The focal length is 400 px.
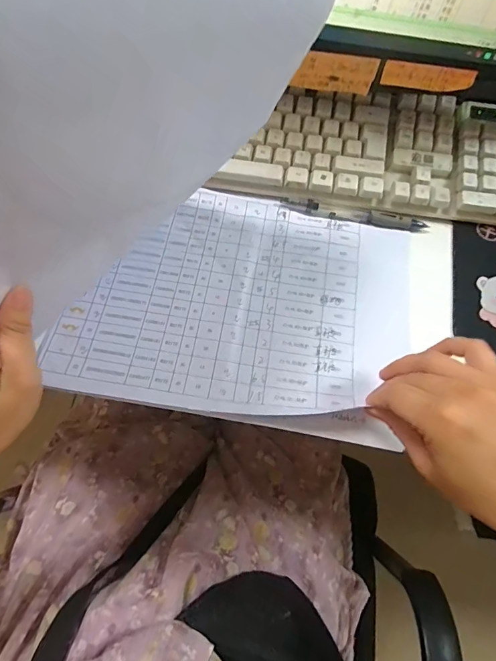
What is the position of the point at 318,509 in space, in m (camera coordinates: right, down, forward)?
(0.086, 0.216, 0.480)

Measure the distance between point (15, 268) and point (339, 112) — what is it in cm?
32.6

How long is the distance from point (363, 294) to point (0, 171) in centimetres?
28.1

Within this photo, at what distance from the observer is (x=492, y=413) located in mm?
213

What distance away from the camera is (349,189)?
0.373 meters

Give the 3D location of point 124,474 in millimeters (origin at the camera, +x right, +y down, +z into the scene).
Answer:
(-146, 170, 469)

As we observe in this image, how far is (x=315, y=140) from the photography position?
381 millimetres

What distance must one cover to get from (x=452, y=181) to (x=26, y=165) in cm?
37.2

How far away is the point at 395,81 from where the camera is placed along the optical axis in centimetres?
34.5

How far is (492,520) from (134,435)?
0.389 m

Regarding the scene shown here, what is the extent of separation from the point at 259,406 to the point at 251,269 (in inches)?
4.96

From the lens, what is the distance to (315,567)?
44.0 cm

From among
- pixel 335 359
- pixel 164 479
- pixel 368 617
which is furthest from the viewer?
pixel 368 617

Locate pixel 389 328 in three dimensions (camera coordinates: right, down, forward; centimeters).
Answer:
(12.2, -0.2, 34.1)

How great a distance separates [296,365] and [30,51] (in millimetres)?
254

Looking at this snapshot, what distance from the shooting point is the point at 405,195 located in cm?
37.2

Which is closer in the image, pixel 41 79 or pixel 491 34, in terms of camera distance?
pixel 41 79

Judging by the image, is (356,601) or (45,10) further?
(356,601)

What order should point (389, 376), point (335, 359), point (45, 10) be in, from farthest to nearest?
point (335, 359) → point (389, 376) → point (45, 10)

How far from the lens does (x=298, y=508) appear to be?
1.545 feet

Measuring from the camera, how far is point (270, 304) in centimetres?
34.6

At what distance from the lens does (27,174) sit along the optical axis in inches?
6.90

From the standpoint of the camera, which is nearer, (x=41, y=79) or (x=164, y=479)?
(x=41, y=79)
